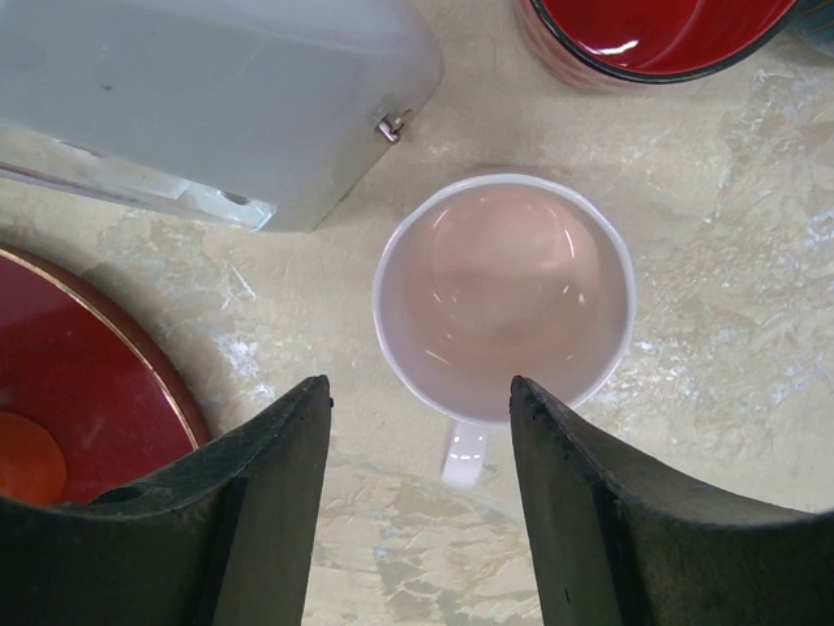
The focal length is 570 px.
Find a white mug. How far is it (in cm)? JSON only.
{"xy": [507, 238], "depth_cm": 26.8}
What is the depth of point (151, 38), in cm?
9.8
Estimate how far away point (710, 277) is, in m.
0.26
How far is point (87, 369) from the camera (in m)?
0.31
